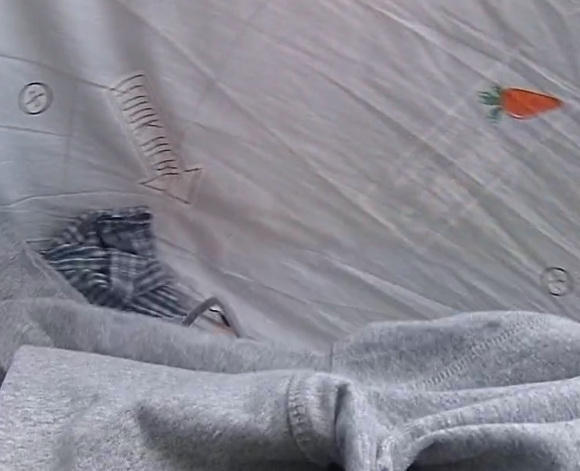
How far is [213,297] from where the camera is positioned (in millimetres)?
606

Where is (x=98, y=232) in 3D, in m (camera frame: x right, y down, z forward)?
(-0.182, -0.008, 0.540)

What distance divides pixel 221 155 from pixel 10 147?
0.194 m

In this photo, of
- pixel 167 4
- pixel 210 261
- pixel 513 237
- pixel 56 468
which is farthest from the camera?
pixel 210 261

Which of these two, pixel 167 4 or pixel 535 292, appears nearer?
pixel 167 4

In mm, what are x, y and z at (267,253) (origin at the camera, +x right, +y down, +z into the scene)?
(-22, 18, 588)

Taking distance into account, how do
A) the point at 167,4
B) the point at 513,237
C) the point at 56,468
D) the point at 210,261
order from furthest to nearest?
the point at 210,261, the point at 513,237, the point at 167,4, the point at 56,468

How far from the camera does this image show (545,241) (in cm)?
51.6

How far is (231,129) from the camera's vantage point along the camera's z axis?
532 mm

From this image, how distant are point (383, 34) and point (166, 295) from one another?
0.313 m

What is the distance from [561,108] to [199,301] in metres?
0.401

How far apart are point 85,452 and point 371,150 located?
43.7 centimetres

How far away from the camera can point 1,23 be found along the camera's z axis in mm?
391

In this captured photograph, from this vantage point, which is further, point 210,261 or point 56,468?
point 210,261

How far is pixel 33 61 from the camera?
43.0 cm

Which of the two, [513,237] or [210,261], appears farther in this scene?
[210,261]

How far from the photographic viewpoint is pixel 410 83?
512 mm

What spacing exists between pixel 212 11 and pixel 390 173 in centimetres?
22.1

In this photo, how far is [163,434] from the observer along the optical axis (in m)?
0.140

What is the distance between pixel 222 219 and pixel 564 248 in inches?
13.08

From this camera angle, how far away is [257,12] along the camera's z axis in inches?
18.98

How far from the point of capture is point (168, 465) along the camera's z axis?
0.452 ft

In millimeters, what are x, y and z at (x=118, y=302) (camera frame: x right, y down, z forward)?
(-152, 55, 501)
